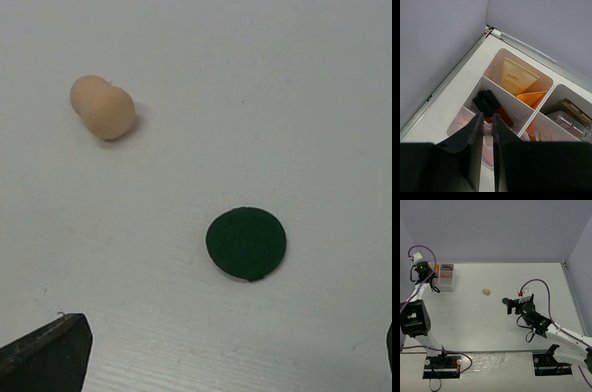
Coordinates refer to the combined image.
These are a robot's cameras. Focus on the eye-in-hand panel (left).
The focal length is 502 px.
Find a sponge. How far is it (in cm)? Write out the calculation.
Location: (103, 108)
Edges: (76, 80), (128, 132)
Size in the image = √((128 - 76)² + (132 - 80)²) = 74 px
Physical size ≈ 5.3 cm
Distance from the camera = focal length × physical size / size in the image = 502 × 5.3 / 74 = 36.0 cm
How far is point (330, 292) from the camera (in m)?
0.31
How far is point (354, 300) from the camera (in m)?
0.31
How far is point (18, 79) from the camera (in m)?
0.41
